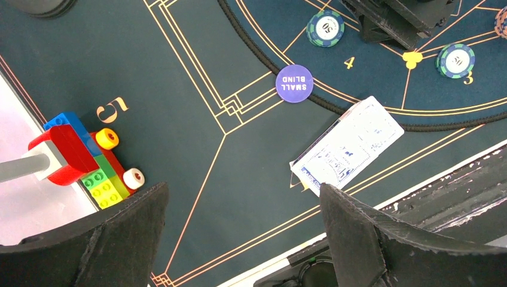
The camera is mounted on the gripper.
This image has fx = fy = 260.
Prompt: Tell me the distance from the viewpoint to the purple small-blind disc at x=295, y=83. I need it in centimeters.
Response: 32.3 centimeters.

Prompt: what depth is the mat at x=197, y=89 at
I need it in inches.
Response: 13.4 inches.

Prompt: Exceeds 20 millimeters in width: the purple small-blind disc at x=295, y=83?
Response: Yes.

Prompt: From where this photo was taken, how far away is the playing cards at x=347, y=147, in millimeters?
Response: 321 millimeters.

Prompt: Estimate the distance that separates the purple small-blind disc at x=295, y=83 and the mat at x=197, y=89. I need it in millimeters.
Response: 128 millimeters.

